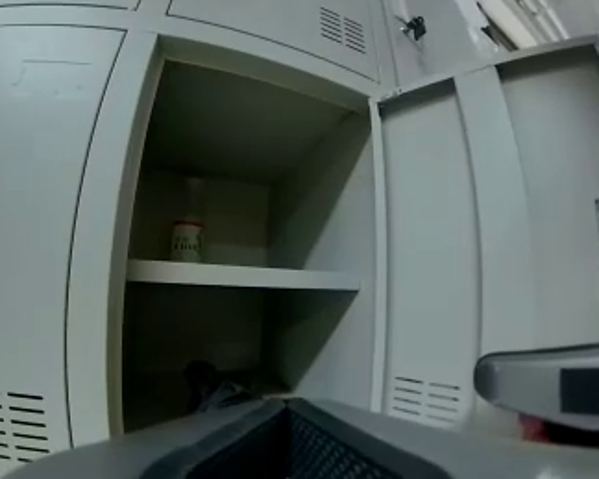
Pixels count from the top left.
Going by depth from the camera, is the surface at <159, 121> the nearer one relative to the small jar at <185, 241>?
Yes
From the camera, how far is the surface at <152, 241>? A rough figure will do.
The depth is 20 in.
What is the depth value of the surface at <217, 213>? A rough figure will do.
Roughly 23 in from the viewpoint.
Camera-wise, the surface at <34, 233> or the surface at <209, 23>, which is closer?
That would be the surface at <34, 233>.
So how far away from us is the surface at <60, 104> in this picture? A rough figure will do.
Around 6 in.
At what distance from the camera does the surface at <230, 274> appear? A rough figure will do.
Looks like 10 in.
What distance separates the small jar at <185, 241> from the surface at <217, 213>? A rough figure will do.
5 in or so.
